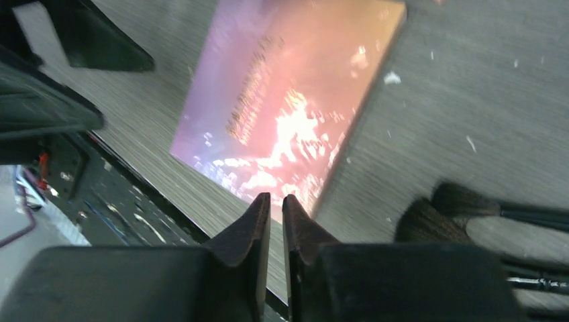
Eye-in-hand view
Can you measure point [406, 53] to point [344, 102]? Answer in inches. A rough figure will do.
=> 2 inches.
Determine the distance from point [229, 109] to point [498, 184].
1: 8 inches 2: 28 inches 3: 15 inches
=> 1
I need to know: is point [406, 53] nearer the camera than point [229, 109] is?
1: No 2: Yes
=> 2
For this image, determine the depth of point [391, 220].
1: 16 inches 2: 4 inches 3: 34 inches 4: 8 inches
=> 4
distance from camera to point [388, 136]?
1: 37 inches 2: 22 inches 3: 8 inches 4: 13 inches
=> 3
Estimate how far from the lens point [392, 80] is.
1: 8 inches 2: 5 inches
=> 1
